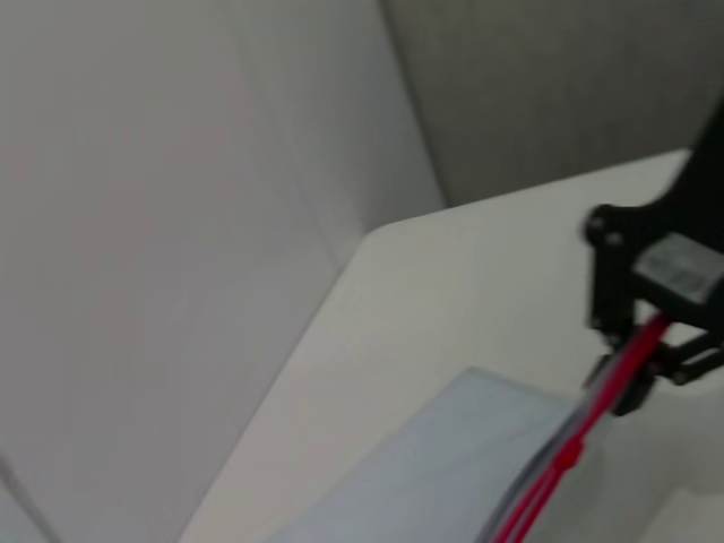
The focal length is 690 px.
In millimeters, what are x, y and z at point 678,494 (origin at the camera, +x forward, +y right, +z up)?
(349, 162, -111)

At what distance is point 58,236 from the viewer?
0.417 metres

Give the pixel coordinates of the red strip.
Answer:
(589,417)

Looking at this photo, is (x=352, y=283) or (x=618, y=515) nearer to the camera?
(x=618, y=515)

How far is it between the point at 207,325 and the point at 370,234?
0.267 metres

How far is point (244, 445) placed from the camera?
0.529 meters

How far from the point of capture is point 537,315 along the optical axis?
50.0cm

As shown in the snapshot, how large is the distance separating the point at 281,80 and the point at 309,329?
0.226 metres

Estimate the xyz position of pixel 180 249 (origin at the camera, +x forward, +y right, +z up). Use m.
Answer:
(0.501, -0.126, 0.018)

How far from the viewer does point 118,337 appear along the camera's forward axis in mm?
450

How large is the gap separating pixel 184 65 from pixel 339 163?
211mm

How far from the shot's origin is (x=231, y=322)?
542 millimetres

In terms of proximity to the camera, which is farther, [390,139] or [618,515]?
[390,139]

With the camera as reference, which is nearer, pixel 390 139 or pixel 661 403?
pixel 661 403

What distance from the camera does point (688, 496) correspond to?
346mm

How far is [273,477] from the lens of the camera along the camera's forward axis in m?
0.483

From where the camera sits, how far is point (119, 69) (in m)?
0.468

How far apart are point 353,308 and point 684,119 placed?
450 millimetres
